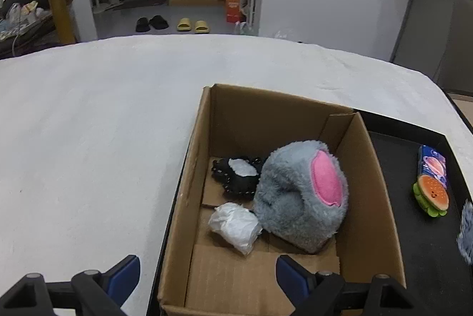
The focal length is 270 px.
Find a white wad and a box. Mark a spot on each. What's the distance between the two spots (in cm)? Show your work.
White wad: pixel (235, 227), depth ≈ 19.7 cm
Box: pixel (283, 119), depth ≈ 22.9 cm
Offset across the image ≈ 10.5 cm
Depth offset = 22.9 - 19.7 = 3.2 cm
Total distance = √(offset across the image² + depth offset²) = √(10.5² + 3.2²) = 11.0 cm
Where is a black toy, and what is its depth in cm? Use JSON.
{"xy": [237, 179], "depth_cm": 23.6}
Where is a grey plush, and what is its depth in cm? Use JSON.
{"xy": [301, 201], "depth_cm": 18.4}
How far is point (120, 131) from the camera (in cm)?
32.9
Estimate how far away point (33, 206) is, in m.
0.258
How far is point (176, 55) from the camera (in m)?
0.463
